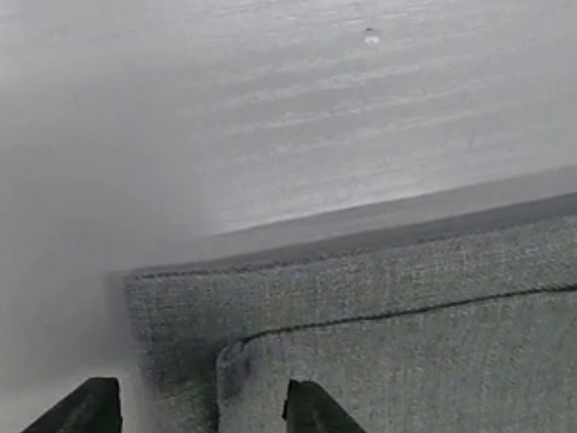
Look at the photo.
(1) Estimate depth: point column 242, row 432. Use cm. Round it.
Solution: Around 17 centimetres.
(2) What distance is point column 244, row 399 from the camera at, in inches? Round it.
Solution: Roughly 7 inches.
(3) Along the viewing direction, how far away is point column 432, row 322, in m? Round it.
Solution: Its depth is about 0.18 metres.
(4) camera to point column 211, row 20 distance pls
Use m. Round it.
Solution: About 0.15 metres.
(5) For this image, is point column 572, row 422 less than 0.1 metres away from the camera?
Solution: no
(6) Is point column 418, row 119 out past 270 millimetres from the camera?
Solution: no
